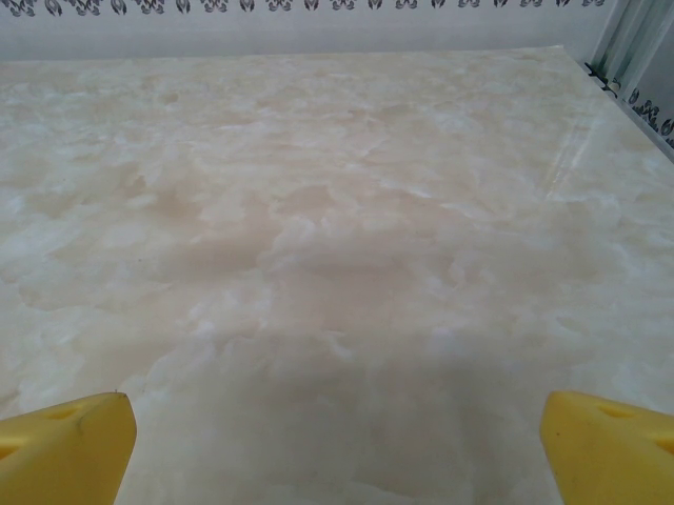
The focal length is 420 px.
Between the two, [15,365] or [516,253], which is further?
[516,253]

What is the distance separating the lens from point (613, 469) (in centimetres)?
7.1

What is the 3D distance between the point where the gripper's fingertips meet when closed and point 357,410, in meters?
0.084

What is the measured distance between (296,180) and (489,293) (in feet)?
0.457

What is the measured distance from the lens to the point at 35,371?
184 mm

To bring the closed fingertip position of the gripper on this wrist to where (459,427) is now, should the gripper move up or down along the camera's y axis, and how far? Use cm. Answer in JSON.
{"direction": "down", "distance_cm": 3.4}

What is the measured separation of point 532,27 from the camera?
16.05 inches

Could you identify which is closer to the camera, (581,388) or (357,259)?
(581,388)

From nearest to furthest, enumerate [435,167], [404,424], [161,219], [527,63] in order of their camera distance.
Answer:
[404,424] < [161,219] < [435,167] < [527,63]

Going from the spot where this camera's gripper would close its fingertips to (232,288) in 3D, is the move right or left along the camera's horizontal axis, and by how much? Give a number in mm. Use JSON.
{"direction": "left", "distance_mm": 55}

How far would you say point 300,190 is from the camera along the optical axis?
26.6cm

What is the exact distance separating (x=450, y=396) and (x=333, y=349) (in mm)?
55

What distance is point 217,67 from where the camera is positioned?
385mm

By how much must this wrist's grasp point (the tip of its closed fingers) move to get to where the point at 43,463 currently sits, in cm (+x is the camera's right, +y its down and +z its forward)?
(-4.8, -0.2, -2.7)

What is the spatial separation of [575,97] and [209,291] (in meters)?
0.334

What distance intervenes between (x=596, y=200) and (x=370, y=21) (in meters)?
0.272

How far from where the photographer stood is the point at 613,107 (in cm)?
33.4

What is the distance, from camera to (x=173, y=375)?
0.601ft

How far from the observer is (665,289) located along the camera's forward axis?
0.695 ft

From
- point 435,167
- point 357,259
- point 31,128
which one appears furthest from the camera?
point 31,128

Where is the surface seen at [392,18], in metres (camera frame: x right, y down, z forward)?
(0.053, -0.231, 0.398)

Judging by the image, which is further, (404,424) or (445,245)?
(445,245)

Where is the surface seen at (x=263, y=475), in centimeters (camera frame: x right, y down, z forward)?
(-2.8, 8.3, 15.6)

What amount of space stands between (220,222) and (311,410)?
12.7cm

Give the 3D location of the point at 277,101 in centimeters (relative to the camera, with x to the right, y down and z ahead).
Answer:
(-5.0, -12.9, 34.3)

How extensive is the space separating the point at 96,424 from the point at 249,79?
1.140 ft

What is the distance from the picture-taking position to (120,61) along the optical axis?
0.396 m
